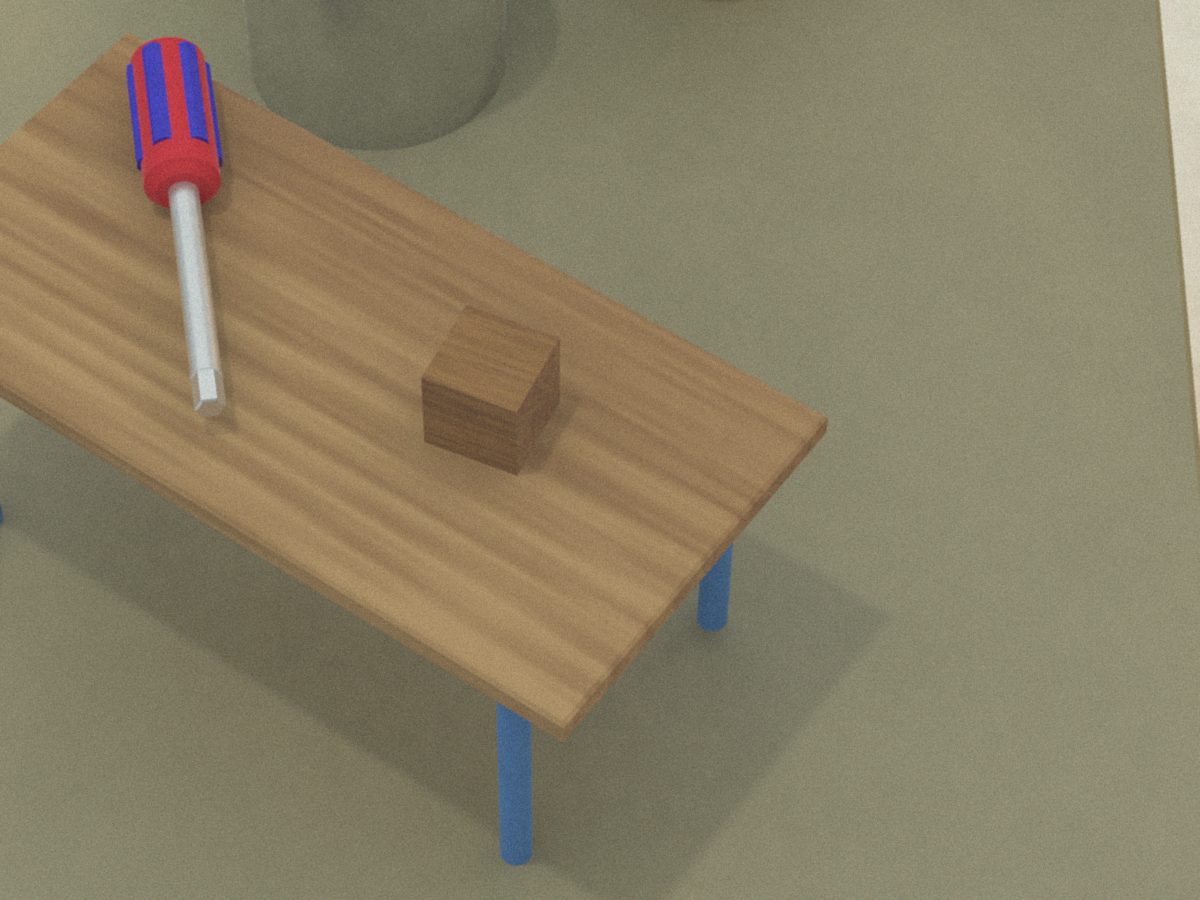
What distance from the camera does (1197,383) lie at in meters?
2.048

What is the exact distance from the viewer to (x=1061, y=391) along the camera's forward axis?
3.088ft

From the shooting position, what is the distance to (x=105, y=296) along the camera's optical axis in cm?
83.3

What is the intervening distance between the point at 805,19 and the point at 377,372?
0.272 meters

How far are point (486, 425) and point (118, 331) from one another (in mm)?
105

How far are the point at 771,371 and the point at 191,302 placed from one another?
7.94 inches

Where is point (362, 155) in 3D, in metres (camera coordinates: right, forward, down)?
(-0.073, 0.995, -0.091)

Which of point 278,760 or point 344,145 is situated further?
point 344,145

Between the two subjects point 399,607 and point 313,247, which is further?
point 313,247

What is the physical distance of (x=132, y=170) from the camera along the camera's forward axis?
2.822 feet

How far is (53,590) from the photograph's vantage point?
89.4 cm

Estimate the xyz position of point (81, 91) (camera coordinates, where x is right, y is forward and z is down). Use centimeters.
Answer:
(-14.1, 87.7, -9.7)

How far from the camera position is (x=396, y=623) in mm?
773

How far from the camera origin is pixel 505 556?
0.785 meters

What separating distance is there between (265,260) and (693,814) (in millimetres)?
184

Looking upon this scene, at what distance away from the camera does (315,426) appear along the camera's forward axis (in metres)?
0.808

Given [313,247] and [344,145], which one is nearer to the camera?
[313,247]

